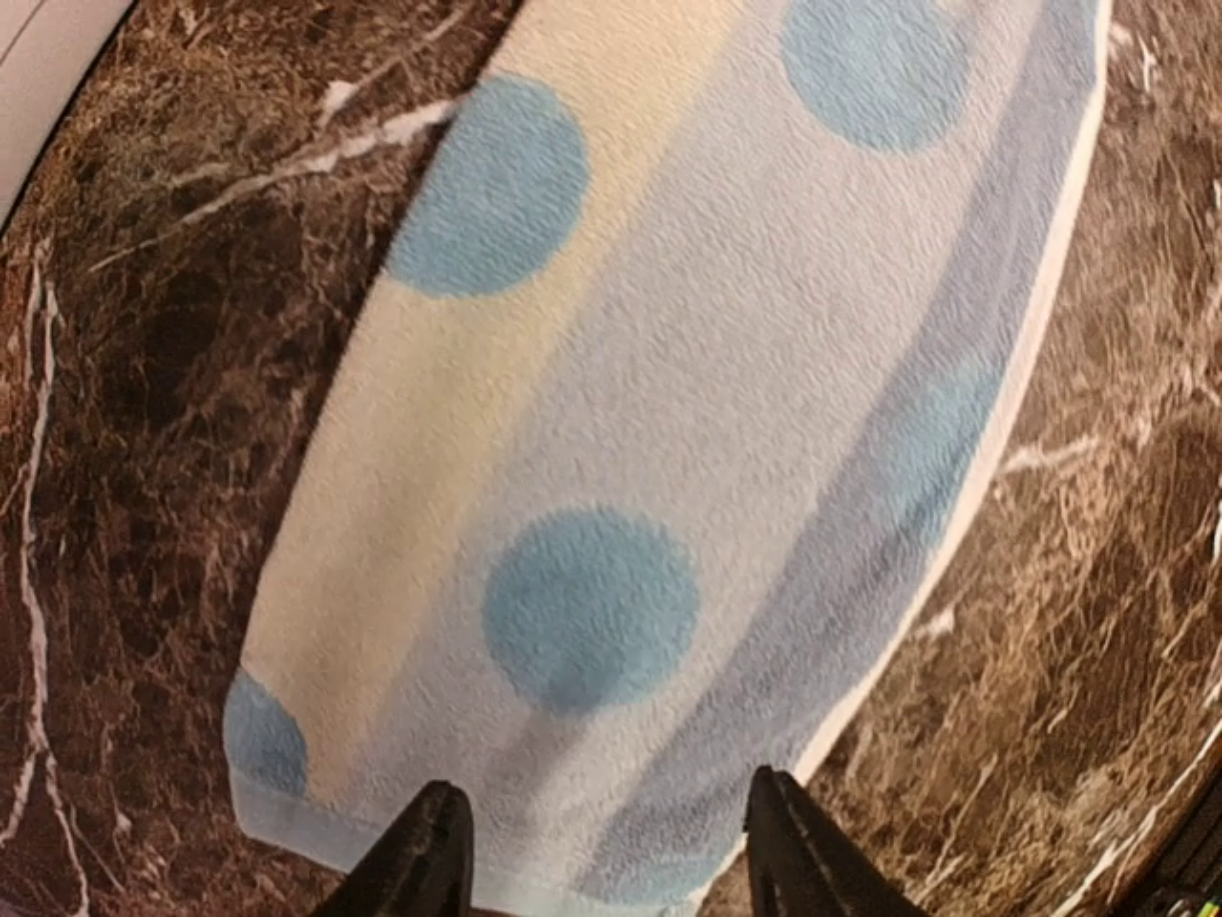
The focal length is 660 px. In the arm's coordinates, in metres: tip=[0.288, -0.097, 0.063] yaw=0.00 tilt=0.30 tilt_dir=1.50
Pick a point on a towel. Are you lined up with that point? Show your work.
Towel: pixel (680, 381)
Going straight down, the gripper lands at: (604, 693)
Error right in the picture ≈ 0.016 m
Error up in the picture ≈ 0.064 m
Picture right, in the arm's axes = (cos(yaw), sin(yaw)) = (cos(0.00), sin(0.00)) = (1.000, 0.000)
Picture up, in the arm's axes = (-sin(yaw), cos(yaw)) = (0.000, 1.000)
Move = error right × picture right + error up × picture up = 0.016 × (1.000, 0.000) + 0.064 × (0.000, 1.000) = (0.016, 0.064) m
Goal = tip + move = (0.288, -0.097) + (0.016, 0.064) = (0.304, -0.033) m
Distance to move = √(0.016² + 0.064²) = 0.066 m
Lined up (within 0.02 m)? 0.066 ≥ 0.02, so no
